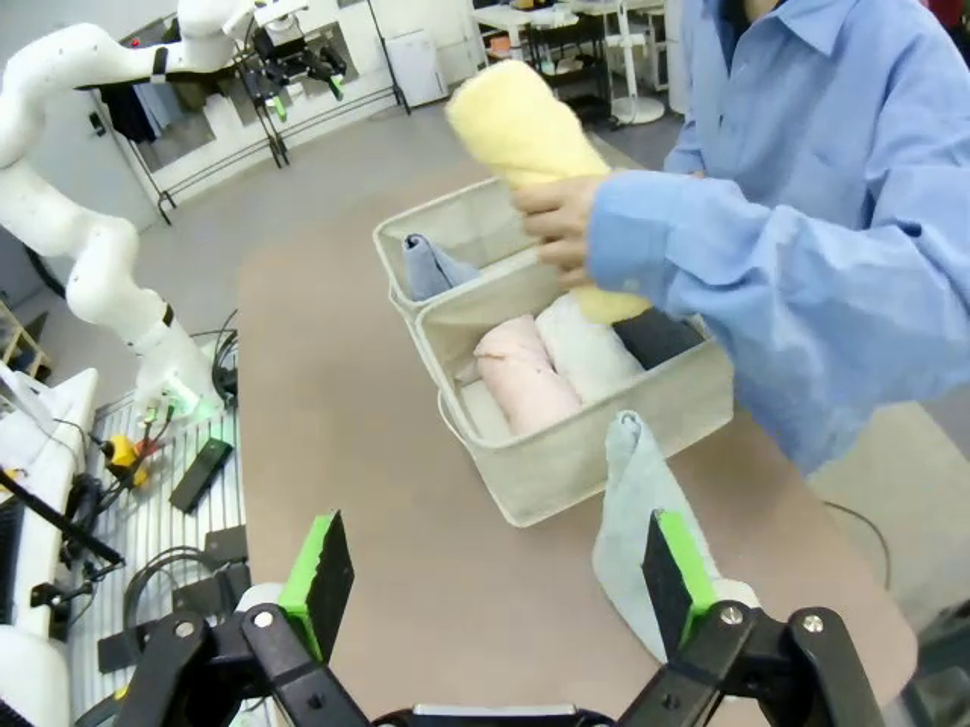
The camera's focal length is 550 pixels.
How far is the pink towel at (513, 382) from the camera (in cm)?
60.0
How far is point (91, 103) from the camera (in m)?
3.000
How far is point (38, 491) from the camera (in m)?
0.867
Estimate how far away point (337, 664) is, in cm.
49.0
